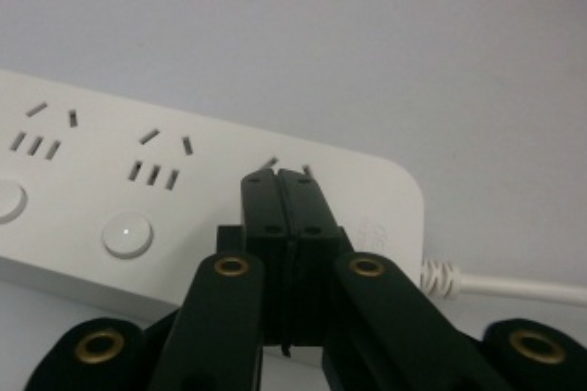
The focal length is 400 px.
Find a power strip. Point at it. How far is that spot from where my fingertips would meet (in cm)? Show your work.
Where the fingertips would meet: pixel (266, 205), depth: about 10.8 cm
Power strip: pixel (56, 186), depth: about 12.8 cm
Forward = object depth - fingertip depth = 12.8 - 10.8 = 2.0 cm
Right of the fingertips: about -6.6 cm
Down from the fingertips: about -0.7 cm
Total distance = sqrt(forward^2 + right^2 + down^2) = sqrt(2.0^2 + (-6.6)^2 + (-0.7)^2) = 6.9 cm
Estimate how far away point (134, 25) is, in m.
0.209
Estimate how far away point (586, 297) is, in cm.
12.9
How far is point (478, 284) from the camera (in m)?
0.132
